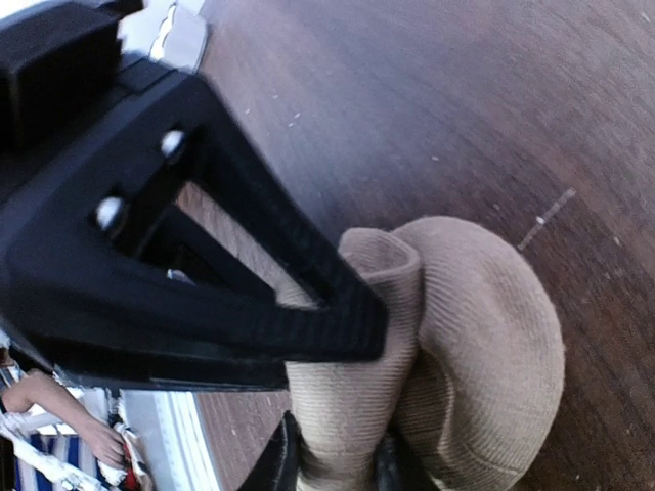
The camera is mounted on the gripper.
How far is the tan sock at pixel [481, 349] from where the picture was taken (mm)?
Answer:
It's about 65 millimeters away.
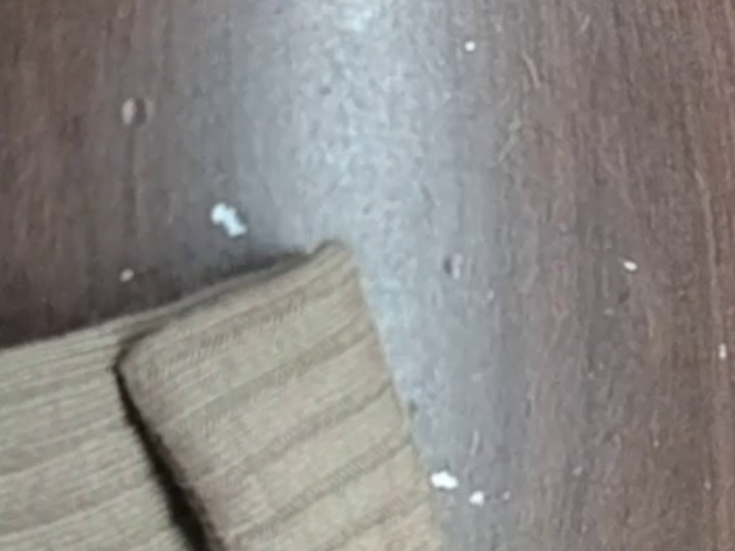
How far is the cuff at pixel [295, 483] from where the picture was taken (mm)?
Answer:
It's about 83 millimeters away.
